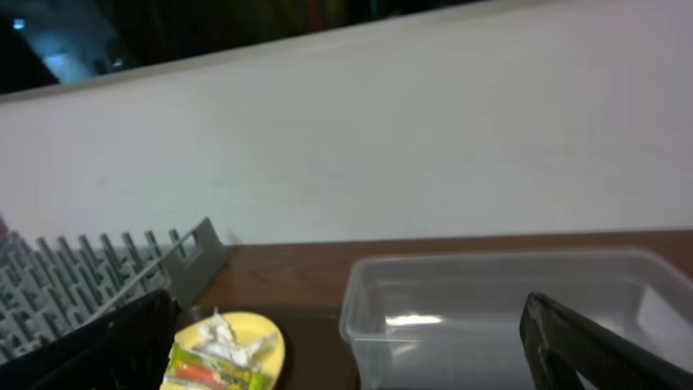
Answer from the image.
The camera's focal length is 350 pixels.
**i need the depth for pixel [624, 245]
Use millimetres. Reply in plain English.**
Its depth is about 533 mm.

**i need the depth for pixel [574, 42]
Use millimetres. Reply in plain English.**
Its depth is about 478 mm.

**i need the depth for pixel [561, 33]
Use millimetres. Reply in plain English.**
Its depth is about 477 mm.

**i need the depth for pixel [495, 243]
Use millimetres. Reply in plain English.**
Its depth is about 596 mm.

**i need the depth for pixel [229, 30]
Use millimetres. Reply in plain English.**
Its depth is about 609 mm.

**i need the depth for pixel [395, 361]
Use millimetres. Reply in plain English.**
Its depth is about 332 mm.

